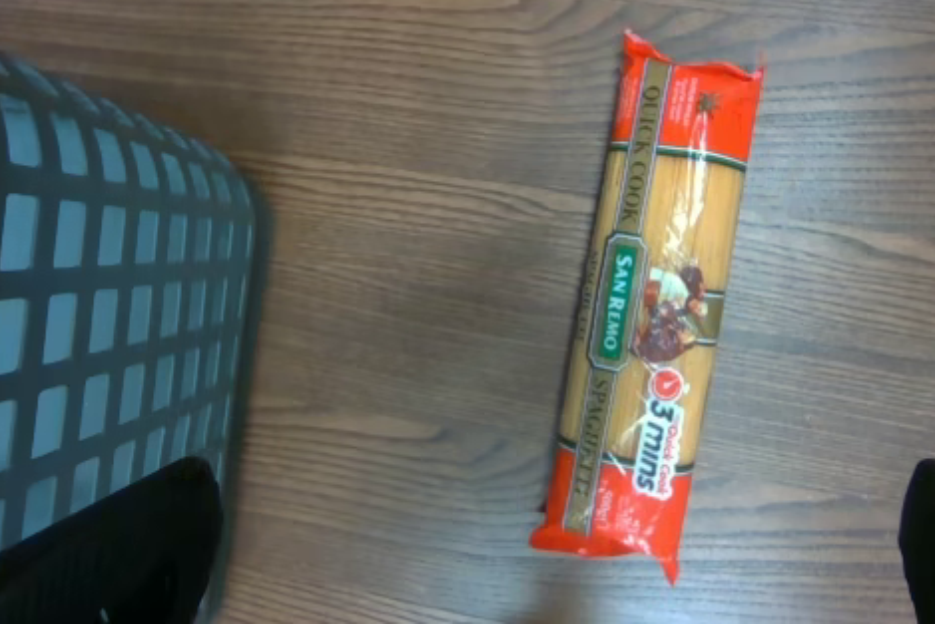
sideways move to the grey basket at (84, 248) (cm; use signs: + is left) = +18.1
the grey basket depth along approach from the gripper tips (cm) = 15.5
